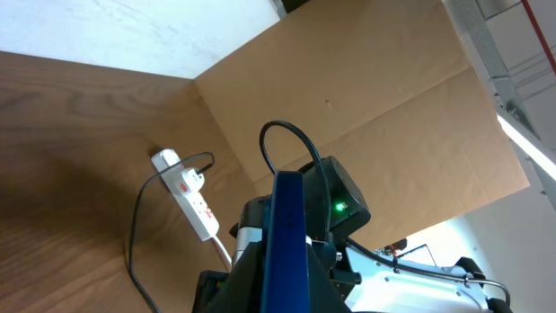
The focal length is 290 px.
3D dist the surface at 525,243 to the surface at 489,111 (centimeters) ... 284
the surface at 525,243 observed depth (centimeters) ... 277
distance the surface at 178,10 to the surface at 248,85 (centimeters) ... 41
